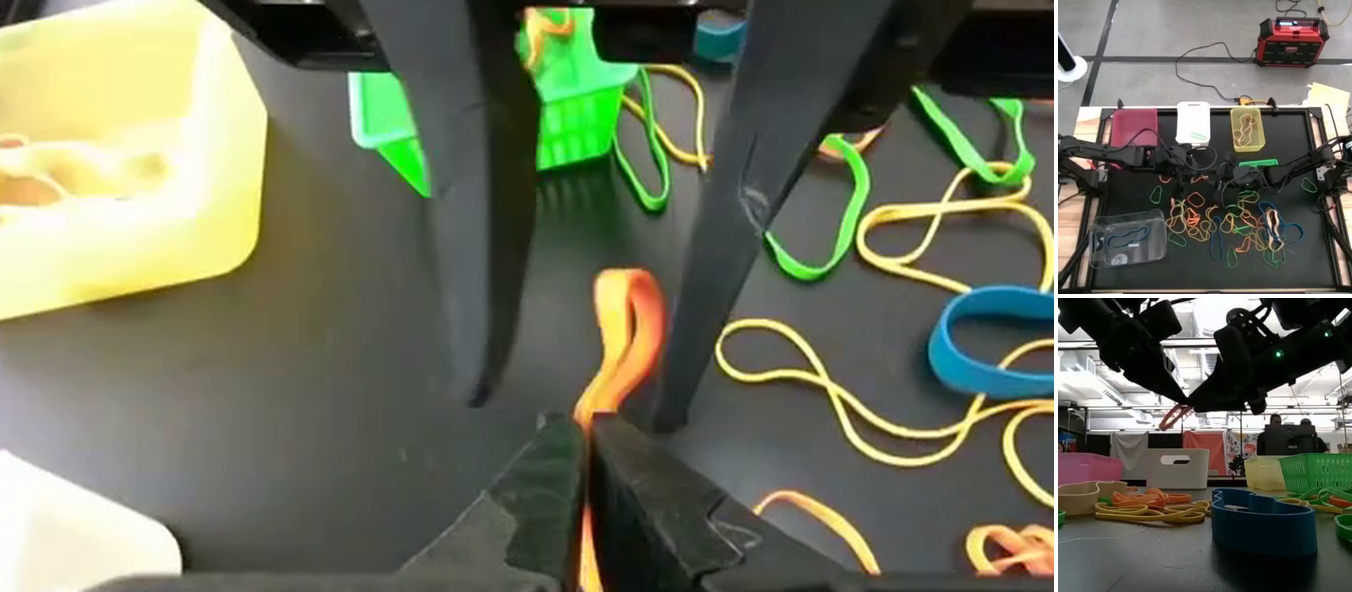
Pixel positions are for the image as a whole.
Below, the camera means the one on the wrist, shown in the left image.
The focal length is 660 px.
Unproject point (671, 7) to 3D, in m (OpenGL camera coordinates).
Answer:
(0.027, 0.054, -0.124)

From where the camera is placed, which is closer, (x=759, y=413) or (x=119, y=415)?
(x=759, y=413)

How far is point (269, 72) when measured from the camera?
1.209 ft

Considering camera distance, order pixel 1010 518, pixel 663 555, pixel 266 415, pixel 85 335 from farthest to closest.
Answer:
pixel 85 335 > pixel 266 415 > pixel 1010 518 > pixel 663 555

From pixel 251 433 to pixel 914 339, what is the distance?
0.26m

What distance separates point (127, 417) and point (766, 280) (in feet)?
0.90

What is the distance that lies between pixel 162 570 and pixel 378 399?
98mm

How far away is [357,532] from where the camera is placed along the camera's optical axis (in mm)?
240

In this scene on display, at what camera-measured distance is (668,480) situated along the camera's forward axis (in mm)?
78

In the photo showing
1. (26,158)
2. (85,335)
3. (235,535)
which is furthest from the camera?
(26,158)

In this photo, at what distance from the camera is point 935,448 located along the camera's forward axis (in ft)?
0.73

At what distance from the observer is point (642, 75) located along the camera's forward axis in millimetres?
321

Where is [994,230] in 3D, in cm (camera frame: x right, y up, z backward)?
(18.4, 2.6, -25.7)

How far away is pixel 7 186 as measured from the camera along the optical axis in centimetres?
33.2

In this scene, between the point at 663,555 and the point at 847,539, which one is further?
the point at 847,539

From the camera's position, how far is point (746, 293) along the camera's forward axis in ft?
0.85

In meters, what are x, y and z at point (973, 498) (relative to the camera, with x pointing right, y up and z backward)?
(0.148, -0.067, -0.212)

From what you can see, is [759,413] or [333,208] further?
[333,208]

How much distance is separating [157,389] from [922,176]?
1.114 ft

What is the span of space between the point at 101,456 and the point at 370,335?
0.410ft

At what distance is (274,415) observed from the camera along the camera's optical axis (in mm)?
269

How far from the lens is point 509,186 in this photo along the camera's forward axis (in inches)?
4.90

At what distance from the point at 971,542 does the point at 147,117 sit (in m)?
0.42
